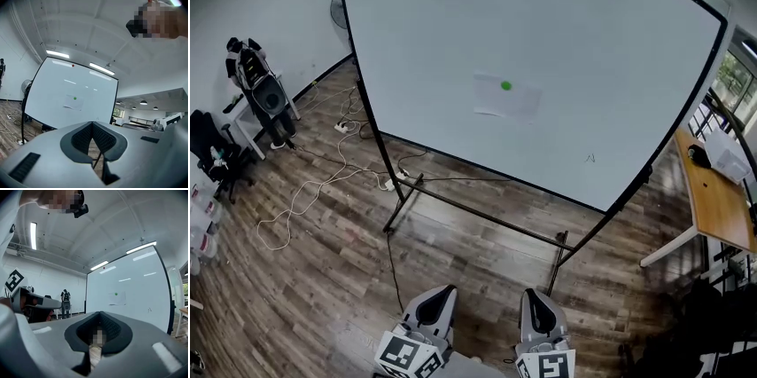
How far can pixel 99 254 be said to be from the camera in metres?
3.119

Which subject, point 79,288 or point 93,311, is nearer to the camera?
point 93,311

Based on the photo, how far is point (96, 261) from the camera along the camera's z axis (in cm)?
368.5

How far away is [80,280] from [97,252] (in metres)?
2.095

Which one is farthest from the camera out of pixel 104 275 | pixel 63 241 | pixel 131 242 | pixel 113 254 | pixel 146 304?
pixel 113 254

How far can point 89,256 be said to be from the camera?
10.655 ft

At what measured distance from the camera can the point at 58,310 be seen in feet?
8.391

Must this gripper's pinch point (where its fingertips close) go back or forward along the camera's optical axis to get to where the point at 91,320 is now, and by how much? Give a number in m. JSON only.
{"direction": "back", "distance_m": 0.025}

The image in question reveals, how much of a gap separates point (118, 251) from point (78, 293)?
11.742 ft

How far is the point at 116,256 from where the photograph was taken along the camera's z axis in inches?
123.29

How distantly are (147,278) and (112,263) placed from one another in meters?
0.468

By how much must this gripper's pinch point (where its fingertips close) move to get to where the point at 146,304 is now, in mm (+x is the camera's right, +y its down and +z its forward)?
(437, 129, 233)

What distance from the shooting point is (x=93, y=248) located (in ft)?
8.937

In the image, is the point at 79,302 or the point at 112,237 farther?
the point at 79,302

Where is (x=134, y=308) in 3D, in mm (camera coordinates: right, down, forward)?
(369, 236, 414)

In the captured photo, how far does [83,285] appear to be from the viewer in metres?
3.859

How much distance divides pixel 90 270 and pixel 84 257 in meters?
0.983

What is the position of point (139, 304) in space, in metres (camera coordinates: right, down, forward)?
(0.404, 0.194, 0.383)

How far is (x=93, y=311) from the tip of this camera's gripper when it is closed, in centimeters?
81.1

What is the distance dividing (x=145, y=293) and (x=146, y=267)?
0.248m

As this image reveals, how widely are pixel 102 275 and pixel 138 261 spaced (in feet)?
1.686

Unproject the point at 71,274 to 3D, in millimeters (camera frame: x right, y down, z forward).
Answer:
(-1490, -622, 3478)

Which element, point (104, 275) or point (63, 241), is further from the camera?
point (63, 241)

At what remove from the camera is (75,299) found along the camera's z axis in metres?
3.371

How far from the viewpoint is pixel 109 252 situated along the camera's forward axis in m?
2.924

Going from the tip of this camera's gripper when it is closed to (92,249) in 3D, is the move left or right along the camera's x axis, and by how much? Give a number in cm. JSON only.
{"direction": "left", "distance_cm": 12.8}

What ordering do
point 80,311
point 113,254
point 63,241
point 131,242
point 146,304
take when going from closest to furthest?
1. point 146,304
2. point 131,242
3. point 63,241
4. point 113,254
5. point 80,311
